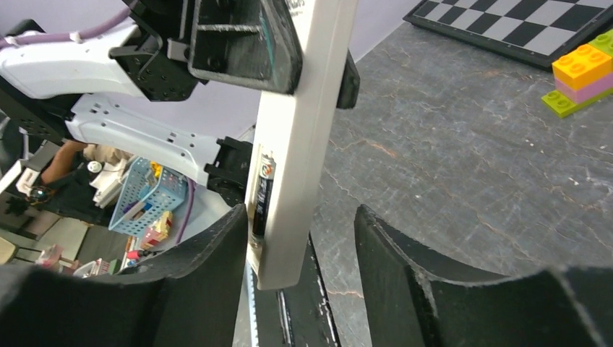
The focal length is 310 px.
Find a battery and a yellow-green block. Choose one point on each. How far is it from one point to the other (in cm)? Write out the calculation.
Battery: at (267, 166), depth ≈ 13.3 cm
Yellow-green block: at (558, 103), depth ≈ 32.9 cm
Offset across the image ≈ 29.5 cm
Depth offset = 32.9 − 13.3 = 19.6 cm
Total distance = √(offset across the image² + depth offset²) = √(29.5² + 19.6²) = 35.4 cm
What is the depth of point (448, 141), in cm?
40.4
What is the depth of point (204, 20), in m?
0.154
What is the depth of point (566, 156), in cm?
30.7
